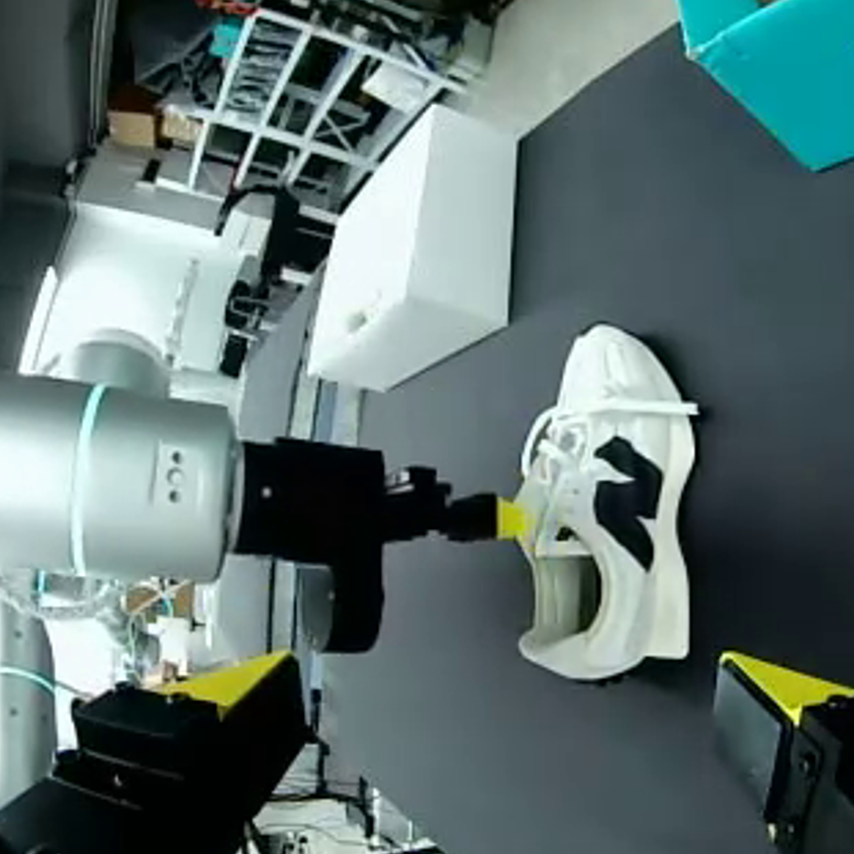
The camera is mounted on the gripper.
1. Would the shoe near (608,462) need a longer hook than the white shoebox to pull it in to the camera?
No
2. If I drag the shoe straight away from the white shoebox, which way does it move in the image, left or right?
Right
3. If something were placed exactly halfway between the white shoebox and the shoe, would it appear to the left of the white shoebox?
No
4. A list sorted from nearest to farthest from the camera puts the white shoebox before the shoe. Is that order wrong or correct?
Wrong
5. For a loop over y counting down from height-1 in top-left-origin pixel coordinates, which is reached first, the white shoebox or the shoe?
The shoe
